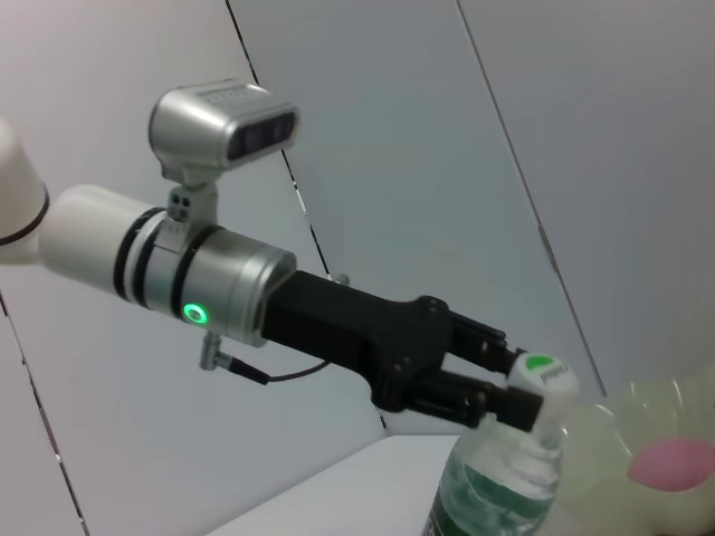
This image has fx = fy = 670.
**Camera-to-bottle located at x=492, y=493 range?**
0.369 m.

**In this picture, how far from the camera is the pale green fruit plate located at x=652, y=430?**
0.553 m.

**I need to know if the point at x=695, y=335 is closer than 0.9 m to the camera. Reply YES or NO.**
YES.

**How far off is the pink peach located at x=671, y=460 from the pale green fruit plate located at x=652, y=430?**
0.143 m.

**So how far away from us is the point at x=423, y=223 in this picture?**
0.780 m.

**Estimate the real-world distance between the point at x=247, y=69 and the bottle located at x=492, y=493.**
0.765 m.

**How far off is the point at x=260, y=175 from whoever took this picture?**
0.953 m.

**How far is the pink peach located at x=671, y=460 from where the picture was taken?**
0.417 m.

